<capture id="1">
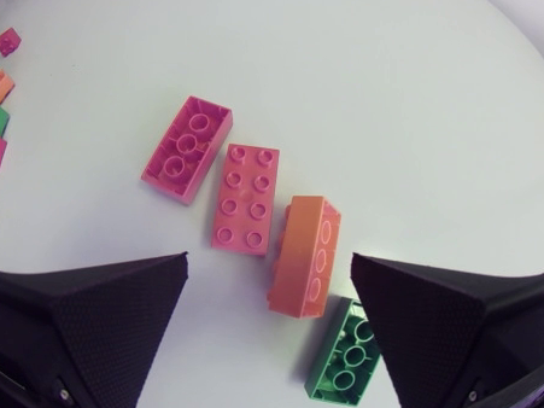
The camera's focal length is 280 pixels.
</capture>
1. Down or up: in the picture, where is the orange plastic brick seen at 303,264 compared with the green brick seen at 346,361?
up
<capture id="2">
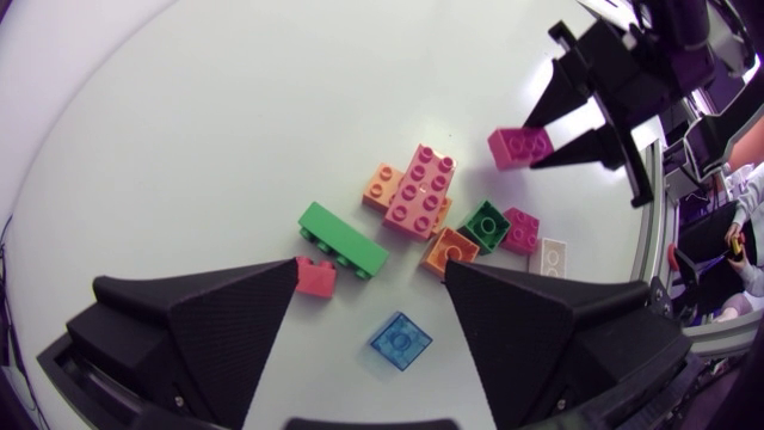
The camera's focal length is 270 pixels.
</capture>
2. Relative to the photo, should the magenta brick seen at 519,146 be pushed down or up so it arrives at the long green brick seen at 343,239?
down
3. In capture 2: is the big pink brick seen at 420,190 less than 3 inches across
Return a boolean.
true
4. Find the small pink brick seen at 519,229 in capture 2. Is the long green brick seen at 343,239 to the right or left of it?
left
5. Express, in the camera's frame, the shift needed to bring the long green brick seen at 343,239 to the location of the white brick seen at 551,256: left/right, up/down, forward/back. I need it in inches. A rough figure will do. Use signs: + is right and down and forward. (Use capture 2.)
[7, 1, 1]
